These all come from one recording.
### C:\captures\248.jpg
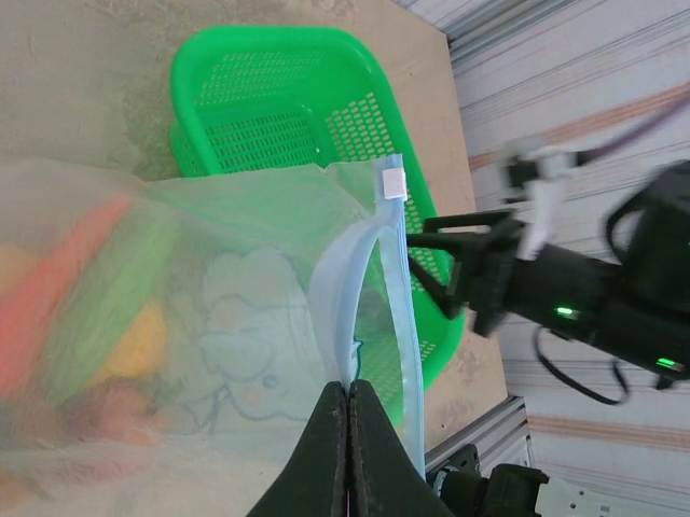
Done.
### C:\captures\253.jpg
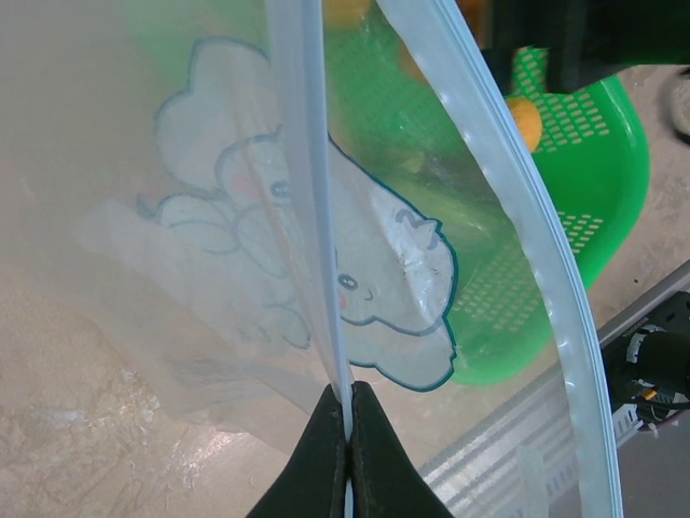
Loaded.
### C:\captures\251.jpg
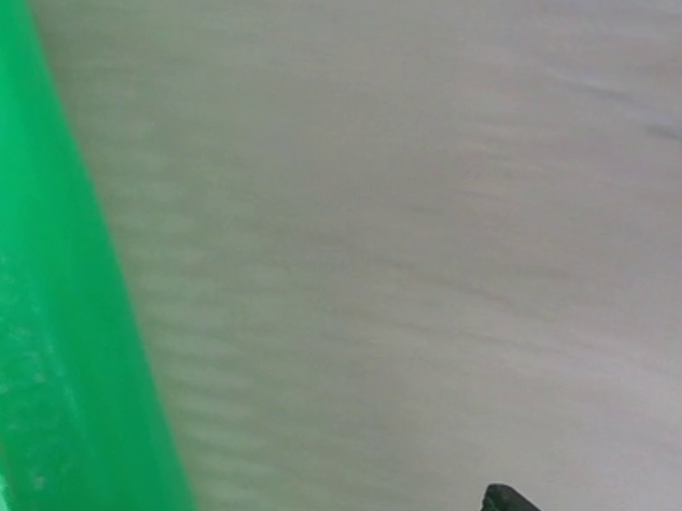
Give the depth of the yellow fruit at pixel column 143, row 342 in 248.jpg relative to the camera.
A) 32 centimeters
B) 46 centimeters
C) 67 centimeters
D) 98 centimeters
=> A)
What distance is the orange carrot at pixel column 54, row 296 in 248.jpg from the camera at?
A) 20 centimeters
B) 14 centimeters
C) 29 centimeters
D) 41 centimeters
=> C)
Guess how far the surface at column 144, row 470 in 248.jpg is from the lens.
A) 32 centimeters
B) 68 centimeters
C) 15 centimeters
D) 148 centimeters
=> A)
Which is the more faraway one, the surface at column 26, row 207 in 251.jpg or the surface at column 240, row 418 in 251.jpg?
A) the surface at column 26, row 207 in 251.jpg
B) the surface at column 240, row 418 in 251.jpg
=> B)
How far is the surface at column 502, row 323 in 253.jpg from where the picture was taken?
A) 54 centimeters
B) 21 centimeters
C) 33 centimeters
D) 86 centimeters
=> C)
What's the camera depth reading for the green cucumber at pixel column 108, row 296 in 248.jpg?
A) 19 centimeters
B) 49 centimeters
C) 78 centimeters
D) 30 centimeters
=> D)
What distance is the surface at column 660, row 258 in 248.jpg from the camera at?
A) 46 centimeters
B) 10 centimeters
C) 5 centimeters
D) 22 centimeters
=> D)
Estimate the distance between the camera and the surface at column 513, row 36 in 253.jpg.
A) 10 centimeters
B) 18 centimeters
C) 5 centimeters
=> B)
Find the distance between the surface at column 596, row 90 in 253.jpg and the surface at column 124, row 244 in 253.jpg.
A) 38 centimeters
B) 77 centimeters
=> A)
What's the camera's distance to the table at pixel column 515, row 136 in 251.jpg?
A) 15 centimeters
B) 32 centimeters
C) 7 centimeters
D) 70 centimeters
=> A)
